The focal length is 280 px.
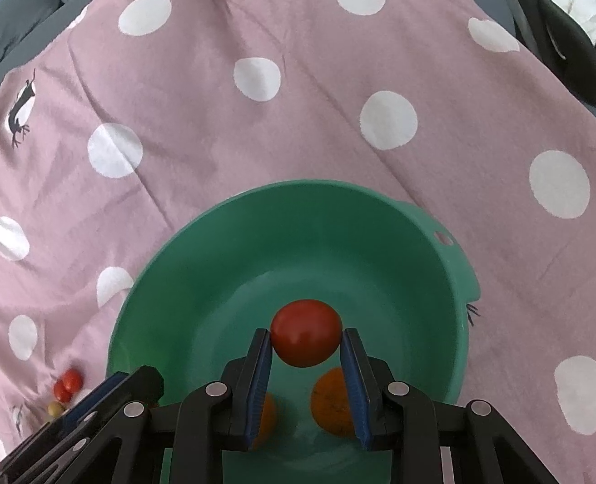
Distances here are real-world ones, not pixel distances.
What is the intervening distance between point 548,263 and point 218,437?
26.1 cm

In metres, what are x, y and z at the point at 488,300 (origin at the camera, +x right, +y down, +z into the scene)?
(0.148, 0.043, 0.178)

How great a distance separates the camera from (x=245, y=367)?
0.086m

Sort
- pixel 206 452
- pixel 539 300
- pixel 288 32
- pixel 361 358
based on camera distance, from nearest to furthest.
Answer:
pixel 206 452
pixel 361 358
pixel 539 300
pixel 288 32

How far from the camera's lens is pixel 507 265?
0.188 metres

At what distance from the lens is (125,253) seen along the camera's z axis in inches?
12.25

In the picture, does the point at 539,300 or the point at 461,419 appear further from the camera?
the point at 539,300

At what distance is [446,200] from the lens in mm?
235

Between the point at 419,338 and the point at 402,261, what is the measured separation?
4.6 cm

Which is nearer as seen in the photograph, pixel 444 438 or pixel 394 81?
pixel 444 438

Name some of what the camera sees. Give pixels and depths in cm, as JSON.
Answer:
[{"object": "green bowl", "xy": [435, 280], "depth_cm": 11.8}]

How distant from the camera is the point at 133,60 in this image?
22.5 cm

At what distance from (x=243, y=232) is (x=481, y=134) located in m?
0.242

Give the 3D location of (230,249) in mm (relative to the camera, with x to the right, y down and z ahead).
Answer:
(-53, 6, 214)

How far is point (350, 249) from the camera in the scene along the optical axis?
195 millimetres

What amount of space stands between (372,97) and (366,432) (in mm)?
305

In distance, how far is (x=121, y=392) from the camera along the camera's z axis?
0.091 metres

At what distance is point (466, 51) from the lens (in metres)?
0.213
